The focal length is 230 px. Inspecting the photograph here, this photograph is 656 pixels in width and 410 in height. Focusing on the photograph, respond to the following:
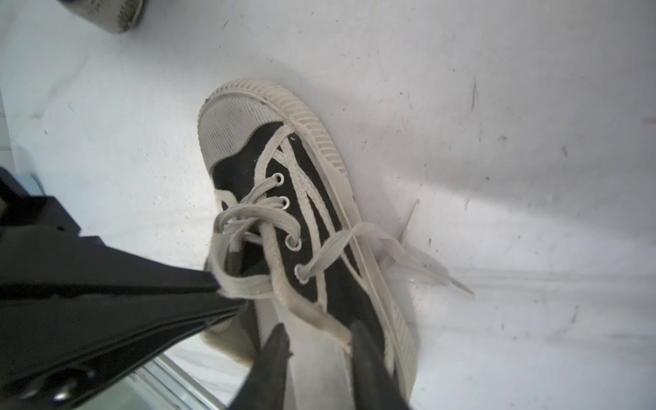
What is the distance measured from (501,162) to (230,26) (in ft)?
0.708

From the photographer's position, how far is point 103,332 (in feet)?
0.223

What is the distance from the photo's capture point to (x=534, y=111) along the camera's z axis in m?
0.122

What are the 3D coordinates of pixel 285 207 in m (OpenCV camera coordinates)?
(-0.020, 0.002, 0.135)

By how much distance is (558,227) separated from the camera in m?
0.126

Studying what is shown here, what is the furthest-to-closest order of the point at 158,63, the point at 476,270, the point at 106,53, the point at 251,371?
the point at 106,53
the point at 158,63
the point at 476,270
the point at 251,371

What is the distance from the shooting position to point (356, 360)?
3.08 inches

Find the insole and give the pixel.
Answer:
[315, 376]

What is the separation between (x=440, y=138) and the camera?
0.141 metres

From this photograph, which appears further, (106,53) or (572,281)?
(106,53)

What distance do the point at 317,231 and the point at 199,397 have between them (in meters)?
0.332

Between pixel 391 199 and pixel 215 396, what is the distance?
32.4cm

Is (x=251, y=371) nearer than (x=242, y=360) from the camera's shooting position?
Yes

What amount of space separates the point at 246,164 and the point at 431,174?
0.123 metres

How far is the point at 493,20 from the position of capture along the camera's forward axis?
0.122 meters

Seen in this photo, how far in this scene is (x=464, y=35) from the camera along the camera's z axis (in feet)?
0.419

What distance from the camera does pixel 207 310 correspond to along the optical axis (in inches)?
3.56

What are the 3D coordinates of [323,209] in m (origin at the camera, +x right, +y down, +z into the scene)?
(0.003, 0.003, 0.133)
